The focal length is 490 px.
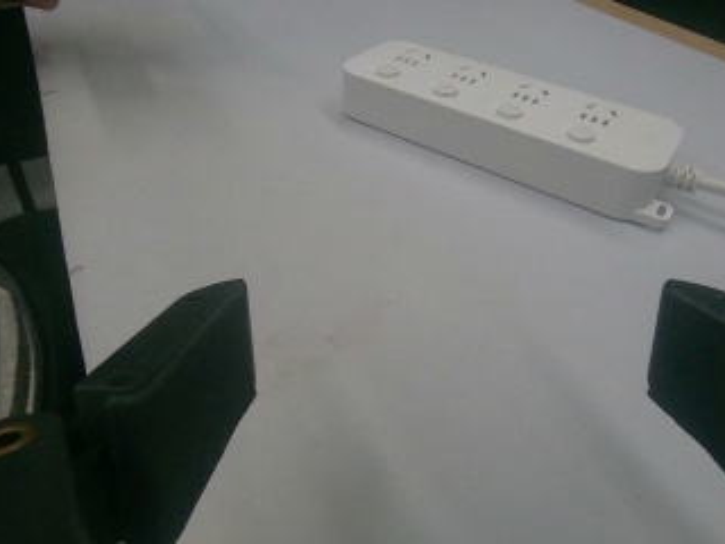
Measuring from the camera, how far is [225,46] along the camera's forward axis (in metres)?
0.413

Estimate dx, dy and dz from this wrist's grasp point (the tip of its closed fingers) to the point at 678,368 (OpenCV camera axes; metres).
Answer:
(0.041, 0.011, -0.025)

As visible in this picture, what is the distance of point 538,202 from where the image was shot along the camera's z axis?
0.263 metres

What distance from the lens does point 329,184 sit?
276 mm

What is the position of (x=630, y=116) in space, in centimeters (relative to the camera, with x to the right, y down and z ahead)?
(15.2, -8.8, 26.7)

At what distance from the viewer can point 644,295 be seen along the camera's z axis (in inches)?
8.45

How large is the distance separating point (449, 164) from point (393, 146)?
0.038 meters

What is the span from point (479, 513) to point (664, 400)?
8.3 cm

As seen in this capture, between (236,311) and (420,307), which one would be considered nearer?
(236,311)

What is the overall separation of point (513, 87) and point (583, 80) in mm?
120

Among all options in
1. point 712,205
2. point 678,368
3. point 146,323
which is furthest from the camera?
point 712,205

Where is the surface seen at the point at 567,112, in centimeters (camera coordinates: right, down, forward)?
(11.6, -9.0, 27.0)

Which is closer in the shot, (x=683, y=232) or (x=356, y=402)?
(x=356, y=402)

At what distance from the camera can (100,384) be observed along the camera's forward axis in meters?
0.064

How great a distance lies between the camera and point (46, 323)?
0.275 metres

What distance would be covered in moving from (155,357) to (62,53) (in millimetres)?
425

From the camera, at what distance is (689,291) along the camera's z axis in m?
0.085

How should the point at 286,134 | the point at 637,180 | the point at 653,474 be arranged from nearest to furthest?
1. the point at 653,474
2. the point at 637,180
3. the point at 286,134

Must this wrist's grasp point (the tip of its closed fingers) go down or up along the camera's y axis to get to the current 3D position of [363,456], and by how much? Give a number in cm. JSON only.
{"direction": "down", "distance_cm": 5.6}

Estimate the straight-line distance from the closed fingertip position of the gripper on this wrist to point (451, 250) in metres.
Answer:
0.130

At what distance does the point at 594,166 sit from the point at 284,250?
0.160 m

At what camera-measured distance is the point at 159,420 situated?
0.216 ft

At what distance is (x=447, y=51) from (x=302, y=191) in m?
0.226

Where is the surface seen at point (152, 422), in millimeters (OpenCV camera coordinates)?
(-26, 19, 64)

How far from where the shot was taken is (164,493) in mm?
67

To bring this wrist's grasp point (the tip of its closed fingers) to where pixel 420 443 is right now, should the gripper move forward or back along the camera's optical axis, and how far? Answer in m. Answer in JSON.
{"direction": "forward", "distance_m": 0.057}

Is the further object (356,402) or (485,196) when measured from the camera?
(485,196)
